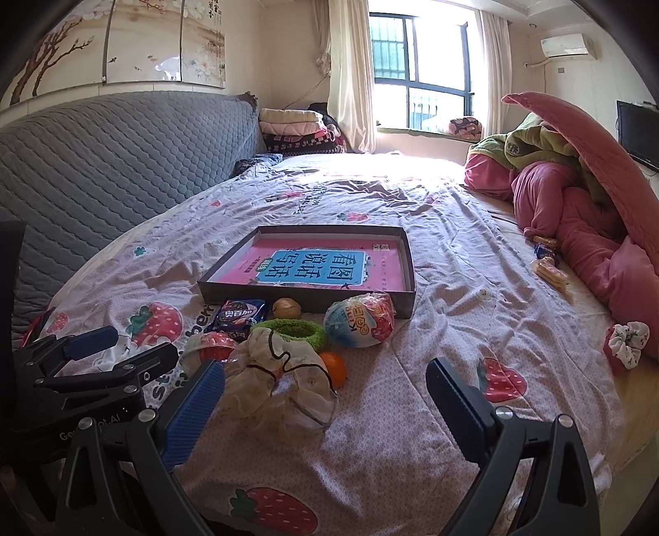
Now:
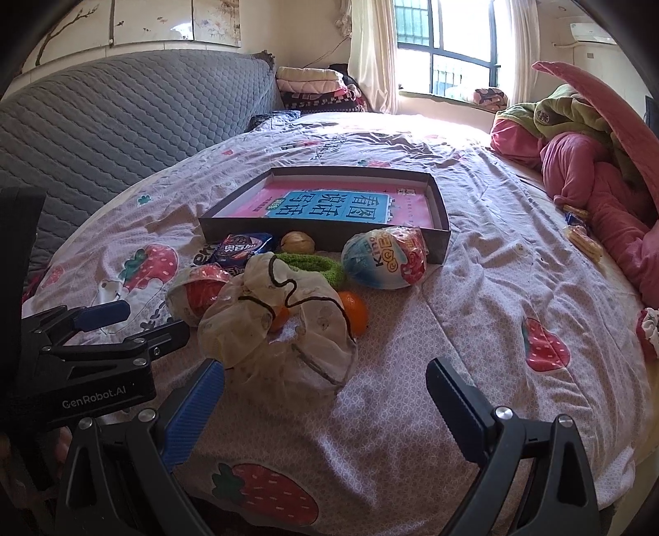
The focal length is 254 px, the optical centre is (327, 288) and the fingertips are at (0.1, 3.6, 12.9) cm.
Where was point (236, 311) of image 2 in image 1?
[246, 377]
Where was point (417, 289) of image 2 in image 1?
[387, 344]
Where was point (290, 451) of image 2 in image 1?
[292, 476]
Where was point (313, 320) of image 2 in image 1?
[304, 379]
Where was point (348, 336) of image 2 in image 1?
[331, 390]
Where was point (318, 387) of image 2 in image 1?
[311, 427]
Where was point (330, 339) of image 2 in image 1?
[317, 393]
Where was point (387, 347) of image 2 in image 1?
[362, 395]
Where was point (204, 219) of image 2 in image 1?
[203, 283]
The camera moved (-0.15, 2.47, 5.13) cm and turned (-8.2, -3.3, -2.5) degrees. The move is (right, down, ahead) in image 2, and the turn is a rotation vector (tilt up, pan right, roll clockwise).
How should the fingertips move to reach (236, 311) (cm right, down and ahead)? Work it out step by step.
Same point in image 1: (246, 377)
Lens distortion: too large to triangulate
Estimated depth ~ 13.6 cm
Right of the camera ~ -5.1 cm
Down from the camera ~ 1.3 cm
Offset = (right, down, depth) - fingertips = (-5.1, 1.3, 13.6) - (0.1, 3.6, 12.9) = (-5.2, -2.3, 0.7) cm
Between the fingers? no
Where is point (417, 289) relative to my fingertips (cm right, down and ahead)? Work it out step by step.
Same point in image 1: (387, 344)
Lens distortion: too large to triangulate
Estimated depth ~ 21.6 cm
Right of the camera ~ 8.1 cm
Down from the camera ~ 0.0 cm
Offset = (right, down, depth) - fingertips = (8.1, 0.0, 21.6) - (0.1, 3.6, 12.9) = (8.0, -3.6, 8.7) cm
Between the fingers? no
